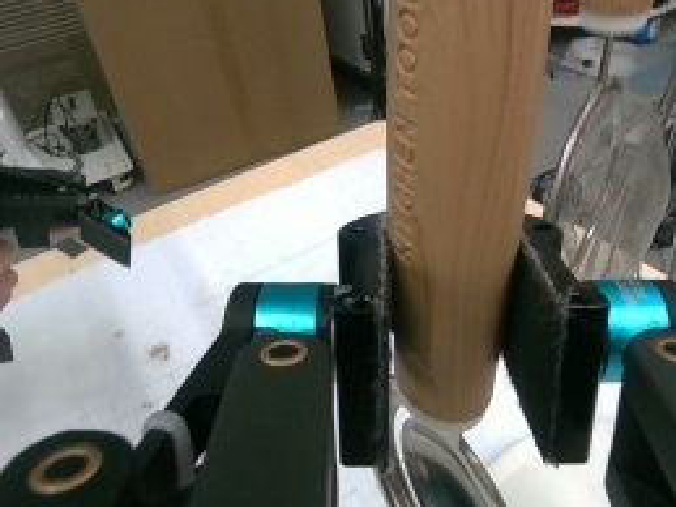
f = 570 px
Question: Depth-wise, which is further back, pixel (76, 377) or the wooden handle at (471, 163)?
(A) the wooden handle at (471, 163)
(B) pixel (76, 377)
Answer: (B)

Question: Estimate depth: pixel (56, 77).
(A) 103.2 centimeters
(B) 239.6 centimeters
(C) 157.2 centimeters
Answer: (B)

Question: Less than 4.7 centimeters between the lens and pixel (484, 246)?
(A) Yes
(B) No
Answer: (B)

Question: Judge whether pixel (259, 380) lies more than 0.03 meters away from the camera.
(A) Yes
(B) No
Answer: (A)

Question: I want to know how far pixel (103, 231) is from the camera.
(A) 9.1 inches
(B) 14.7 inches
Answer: (B)

